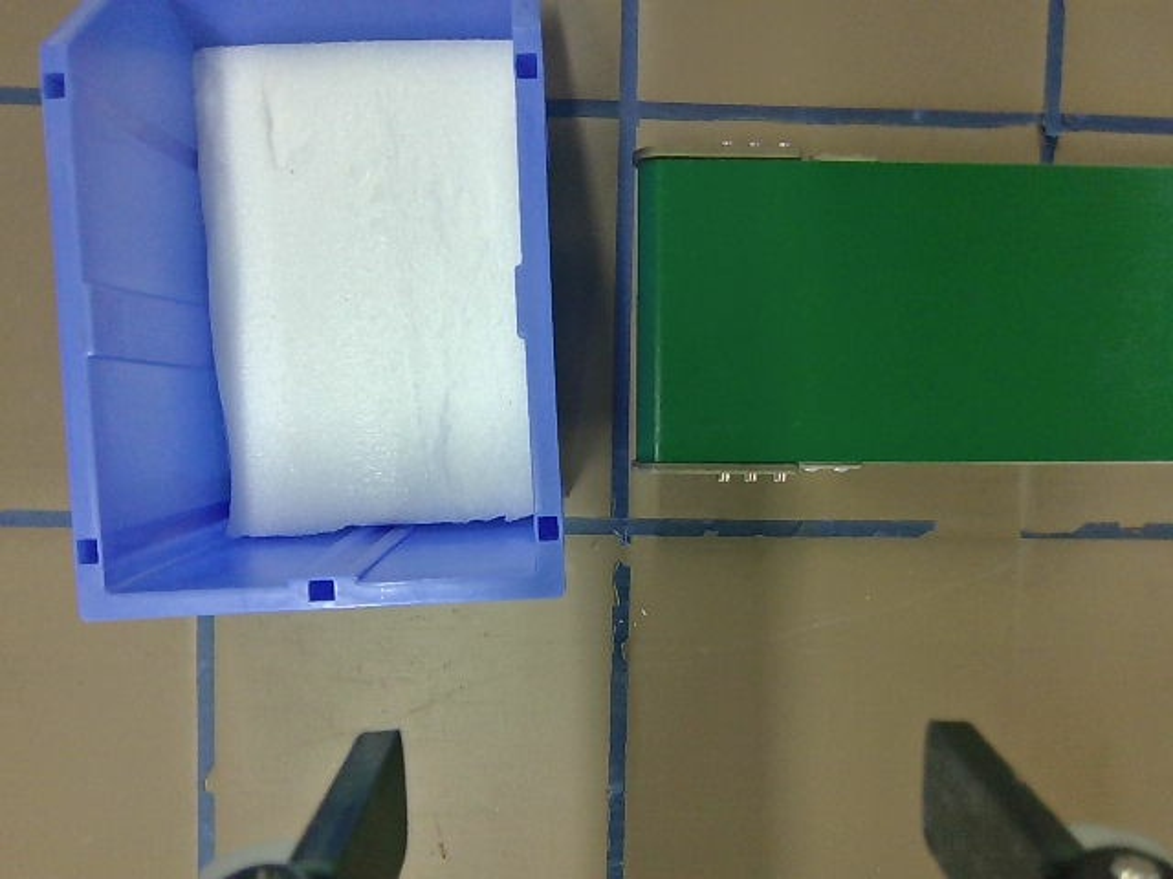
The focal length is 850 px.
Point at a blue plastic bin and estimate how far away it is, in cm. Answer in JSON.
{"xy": [149, 449], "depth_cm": 39.1}
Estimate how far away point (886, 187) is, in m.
0.42
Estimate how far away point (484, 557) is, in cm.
39.2
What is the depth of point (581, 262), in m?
0.48
